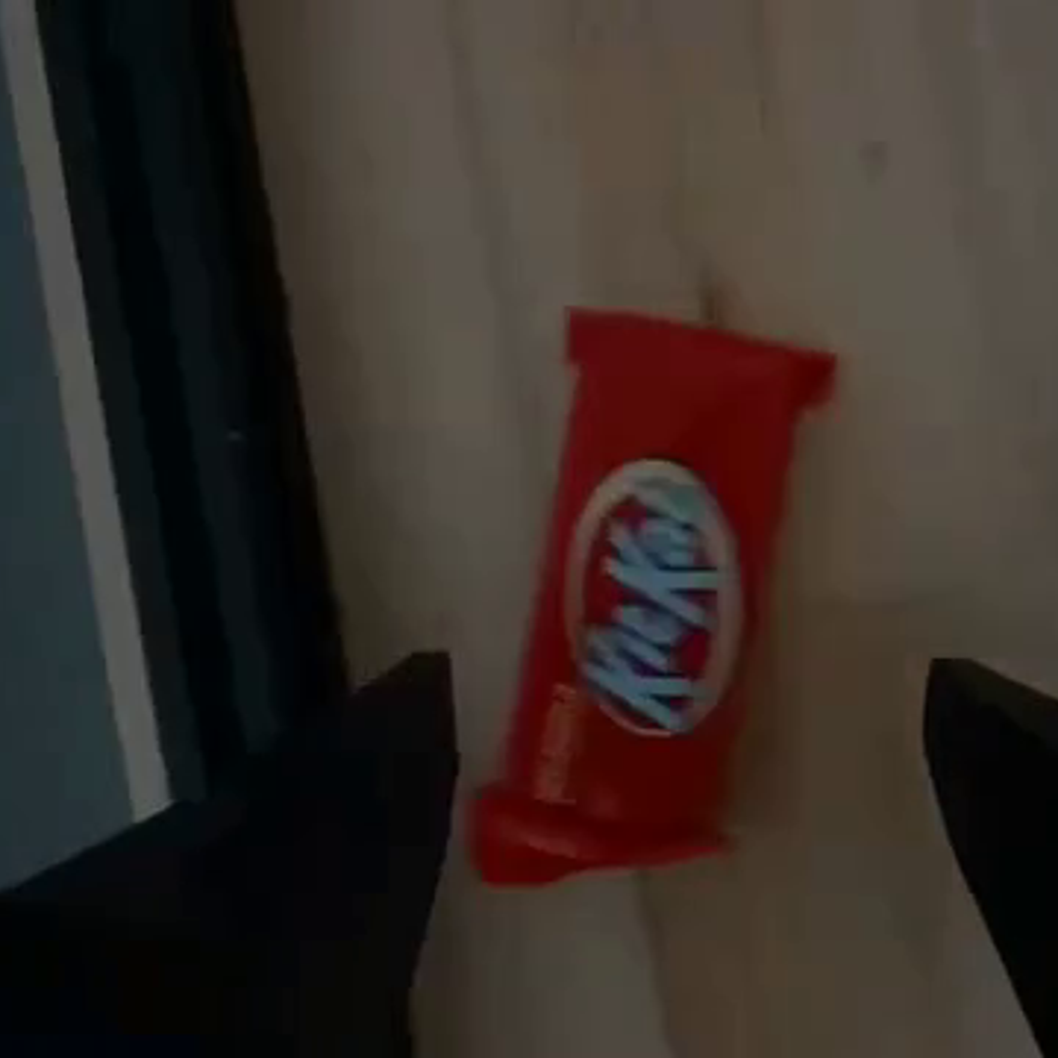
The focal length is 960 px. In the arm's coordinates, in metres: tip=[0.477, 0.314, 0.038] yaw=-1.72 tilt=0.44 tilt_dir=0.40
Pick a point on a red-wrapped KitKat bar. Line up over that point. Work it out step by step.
Red-wrapped KitKat bar: at (639, 601)
Going straight down, the gripper lands at: (731, 691)
Gap right in the picture: about -0.012 m
Gap up in the picture: about 0.011 m
Picture right, in the arm's axes = (cos(yaw), sin(yaw)) = (cos(-1.72), sin(-1.72)) = (-0.149, -0.989)
Picture up, in the arm's axes = (-sin(yaw), cos(yaw)) = (0.989, -0.149)
Move = gap right * picture right + gap up * picture up = -0.012 * (-0.149, -0.989) + 0.011 * (0.989, -0.149) = (0.013, 0.010) m
Target = tip + move = (0.477, 0.314) + (0.013, 0.010) = (0.490, 0.324) m
Length of the move = sqrt(0.013^2 + 0.010^2) = 0.016 m
Lined up already (within 0.02 m)? 0.016 < 0.02, so yes
